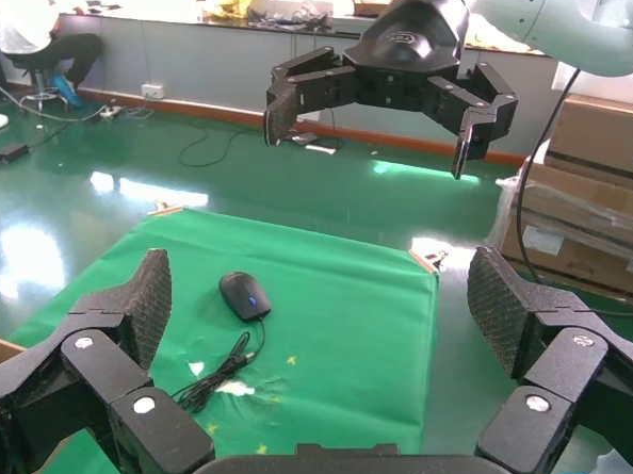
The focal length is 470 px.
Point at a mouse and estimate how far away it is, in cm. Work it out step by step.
Position in the image: (244, 294)
Endpoints: (228, 307), (260, 286)
Size in pixels = sqrt((260 - 228)**2 + (307 - 286)**2) = 38 px
Real size ~ 6.0 cm
Depth = focal length * real size / size in pixels = 470 * 6.0 / 38 = 74.2 cm
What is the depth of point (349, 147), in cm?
315.8
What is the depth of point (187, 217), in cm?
94.3
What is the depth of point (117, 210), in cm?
241.2
